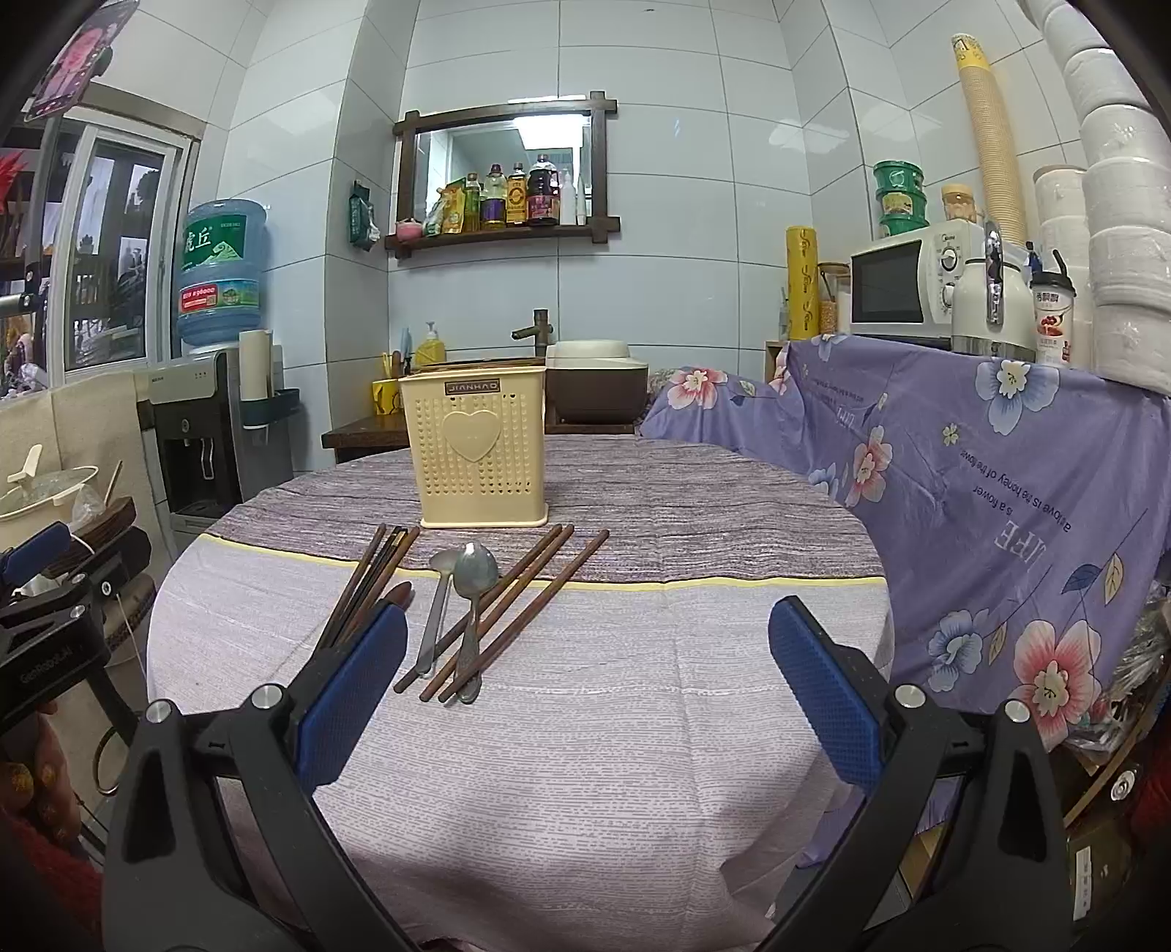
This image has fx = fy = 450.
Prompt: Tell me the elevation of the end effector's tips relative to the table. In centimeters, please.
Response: 10.6

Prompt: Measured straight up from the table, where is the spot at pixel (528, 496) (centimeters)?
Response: 2.9

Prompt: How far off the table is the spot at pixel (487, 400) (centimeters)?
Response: 12.7

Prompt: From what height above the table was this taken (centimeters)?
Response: 17.8

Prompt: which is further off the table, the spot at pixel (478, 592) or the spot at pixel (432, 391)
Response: spot at pixel (432, 391)

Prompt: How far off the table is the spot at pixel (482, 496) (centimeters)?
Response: 3.1

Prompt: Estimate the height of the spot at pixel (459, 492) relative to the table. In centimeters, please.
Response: 3.6

